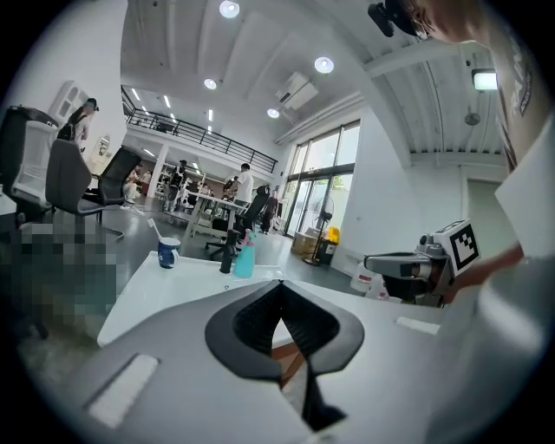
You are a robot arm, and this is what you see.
depth of pixel column 347, row 267
Answer in a sentence. Pixel column 347, row 267 has a depth from the camera of 244 cm.
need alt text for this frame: Fisheye wrist-camera view of dark gripper jaws over a white table in a bright, high-ceilinged workspace.
Let me know the depth of the spray bottle seen at column 247, row 257. Answer in a sentence. From the lens, the spray bottle seen at column 247, row 257 is about 50 cm away.
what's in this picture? A fisheye view past a gripper's dark jaws shows a white table with a few items on it, and behind it a large room with office chairs, people, tall windows and a railed upper level.
How far into the scene is pixel column 308, row 215, counting from the camera? Answer in a sentence. The camera is separated from pixel column 308, row 215 by 437 cm.
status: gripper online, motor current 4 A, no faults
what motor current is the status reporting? The reported motor current is 4 A.
distance from camera to pixel column 228, row 123? Answer in a sentence. In camera coordinates, pixel column 228, row 123 has a depth of 514 cm.
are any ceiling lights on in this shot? Yes, several are lit.
